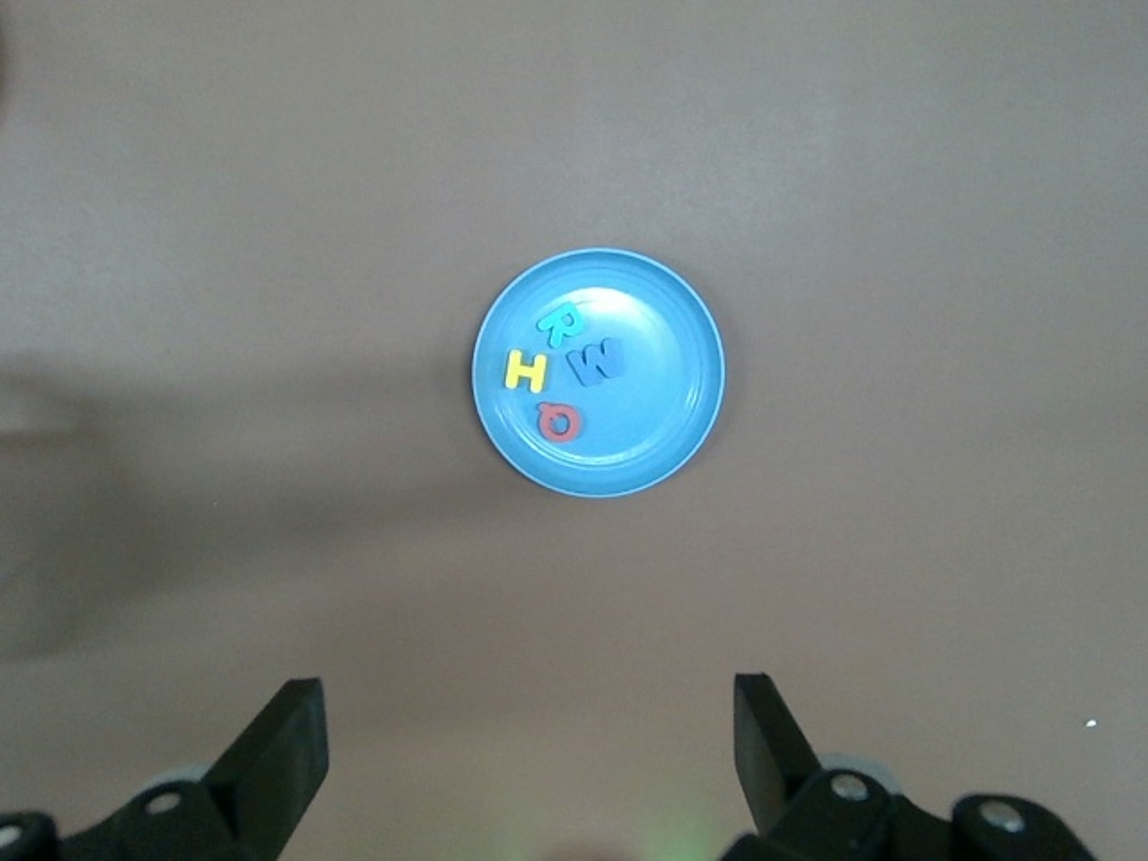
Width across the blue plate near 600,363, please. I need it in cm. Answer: Approx. 19.7 cm.
